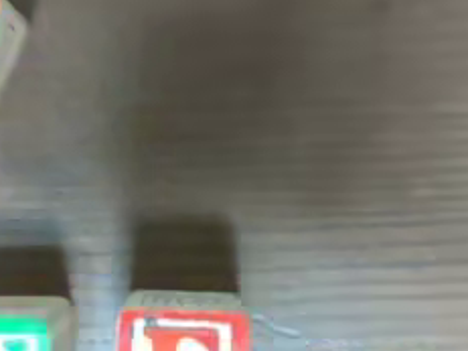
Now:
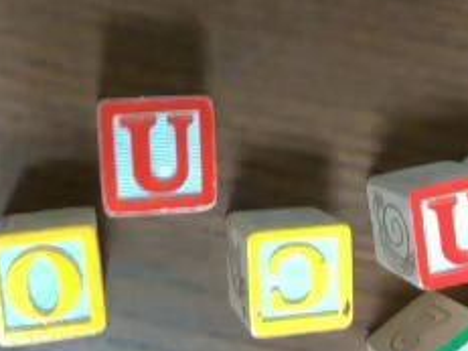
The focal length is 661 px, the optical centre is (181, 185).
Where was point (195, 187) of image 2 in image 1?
out of view
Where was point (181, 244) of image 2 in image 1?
out of view
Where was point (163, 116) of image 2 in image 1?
out of view
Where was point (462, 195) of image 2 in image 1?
out of view
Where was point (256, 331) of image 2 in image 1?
out of view
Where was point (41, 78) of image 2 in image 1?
out of view
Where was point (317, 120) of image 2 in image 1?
out of view
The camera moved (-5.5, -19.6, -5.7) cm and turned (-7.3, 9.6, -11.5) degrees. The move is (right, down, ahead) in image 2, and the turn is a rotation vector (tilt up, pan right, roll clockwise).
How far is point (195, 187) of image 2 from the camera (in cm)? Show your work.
Match in image 1: out of view, so can't triangulate
Estimated depth ≈ 17.7 cm
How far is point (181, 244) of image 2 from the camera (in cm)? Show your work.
Match in image 1: out of view, so can't triangulate
Estimated depth ≈ 21.0 cm
